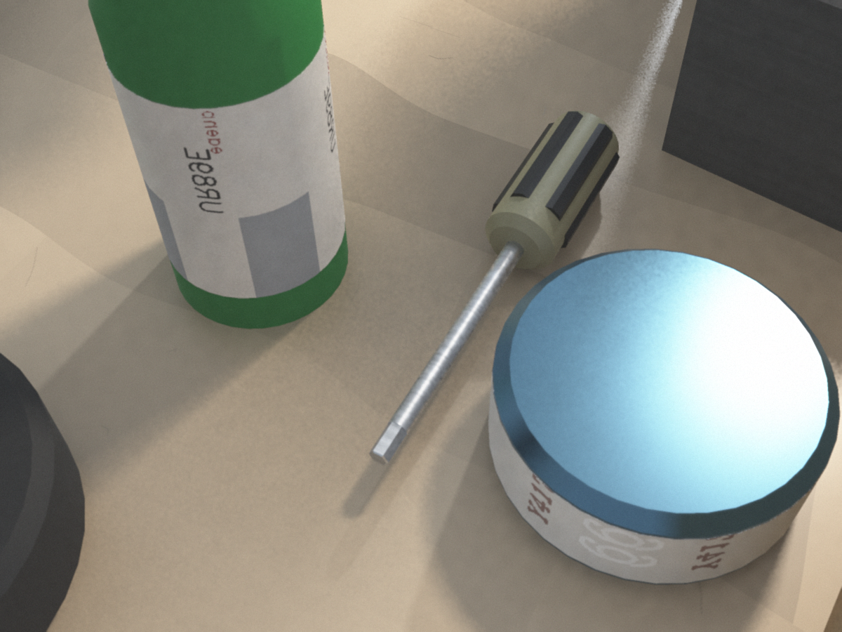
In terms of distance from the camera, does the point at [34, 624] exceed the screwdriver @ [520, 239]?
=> No
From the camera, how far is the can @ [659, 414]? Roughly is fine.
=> The camera is 0.25 metres from the can @ [659, 414].
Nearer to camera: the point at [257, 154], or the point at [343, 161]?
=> Pretty sure it's the point at [257, 154].
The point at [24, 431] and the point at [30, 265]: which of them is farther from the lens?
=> The farther one is the point at [30, 265].
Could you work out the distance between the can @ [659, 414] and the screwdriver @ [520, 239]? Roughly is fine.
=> Estimated: 0.08 metres.
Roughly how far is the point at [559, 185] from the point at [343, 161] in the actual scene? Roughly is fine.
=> 0.08 metres or so.
